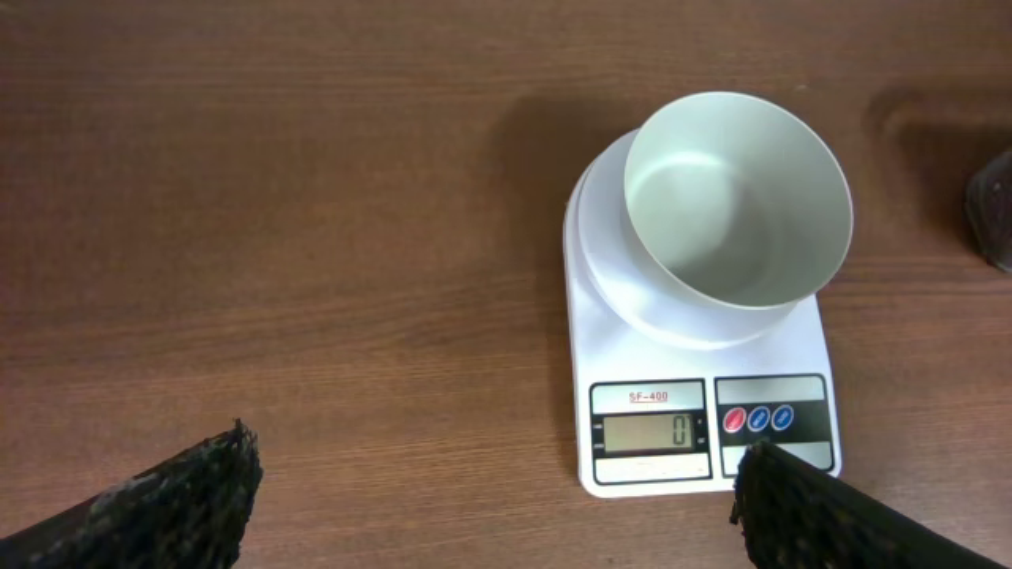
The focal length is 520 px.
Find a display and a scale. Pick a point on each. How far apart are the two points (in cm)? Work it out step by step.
Display: at (658, 432), depth ≈ 28.8 cm
Scale: at (701, 381), depth ≈ 29.5 cm
Difference in the image plane ≈ 3.8 cm
Depth difference = 29.5 - 28.8 = 0.7 cm
Total distance = sqrt(difference in the image plane^2 + depth difference^2) = sqrt(3.8^2 + 0.7^2) = 3.9 cm
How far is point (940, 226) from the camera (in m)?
0.363
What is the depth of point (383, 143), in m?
0.348
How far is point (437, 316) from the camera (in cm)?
31.6
